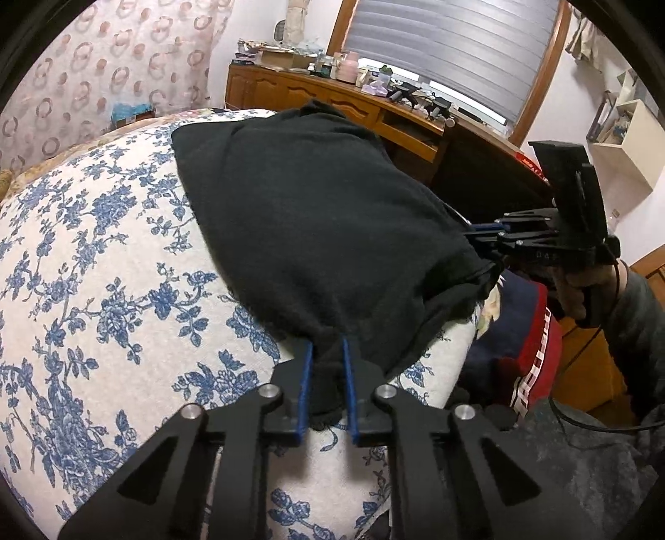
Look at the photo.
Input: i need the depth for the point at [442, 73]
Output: It's about 111 cm away.
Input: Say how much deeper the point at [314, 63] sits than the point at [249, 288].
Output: Around 121 cm, I think.
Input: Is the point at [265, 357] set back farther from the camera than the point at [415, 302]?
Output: Nope
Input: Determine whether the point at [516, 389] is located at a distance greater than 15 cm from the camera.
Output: Yep
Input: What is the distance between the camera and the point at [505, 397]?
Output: Somewhere near 38 cm.
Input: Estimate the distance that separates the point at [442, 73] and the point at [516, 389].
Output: The distance is about 169 cm.
